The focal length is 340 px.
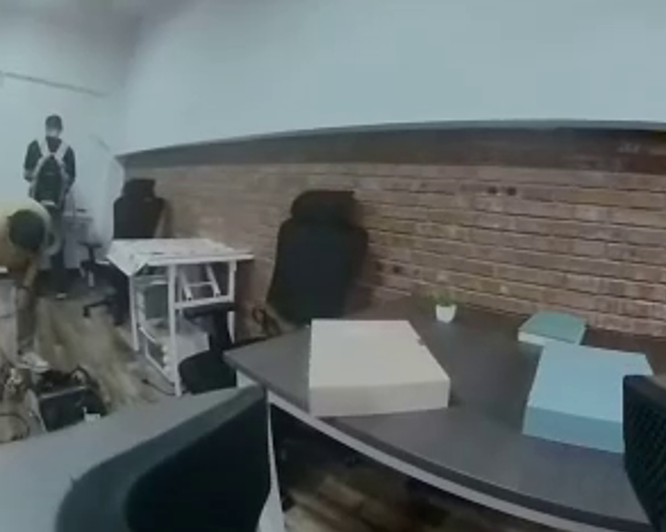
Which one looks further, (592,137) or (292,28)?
(292,28)

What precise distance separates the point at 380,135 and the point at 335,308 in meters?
0.776

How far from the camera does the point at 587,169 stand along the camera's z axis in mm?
876

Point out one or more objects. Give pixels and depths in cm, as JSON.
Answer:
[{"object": "blue box", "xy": [585, 392], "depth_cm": 47.9}, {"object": "white box", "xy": [376, 364], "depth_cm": 65.1}]

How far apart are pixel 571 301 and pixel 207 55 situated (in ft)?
9.040

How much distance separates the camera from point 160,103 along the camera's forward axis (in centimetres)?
295.9

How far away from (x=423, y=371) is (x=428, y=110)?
940mm

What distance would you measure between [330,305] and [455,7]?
4.223 feet

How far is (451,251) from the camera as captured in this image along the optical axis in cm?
127.0

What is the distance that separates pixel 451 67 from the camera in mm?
1049

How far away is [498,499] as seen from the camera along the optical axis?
15.78 inches

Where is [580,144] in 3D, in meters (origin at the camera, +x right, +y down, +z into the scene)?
(0.799, -0.401, 0.879)

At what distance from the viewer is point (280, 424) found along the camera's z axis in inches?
64.22

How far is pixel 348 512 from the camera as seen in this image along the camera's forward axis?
47.40 inches

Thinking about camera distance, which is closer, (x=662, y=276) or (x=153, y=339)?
(x=662, y=276)

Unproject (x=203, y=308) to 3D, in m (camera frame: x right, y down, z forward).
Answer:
(-0.568, 0.186, 1.577)

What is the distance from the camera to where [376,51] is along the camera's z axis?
1.277 meters

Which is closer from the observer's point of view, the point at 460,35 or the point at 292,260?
the point at 460,35
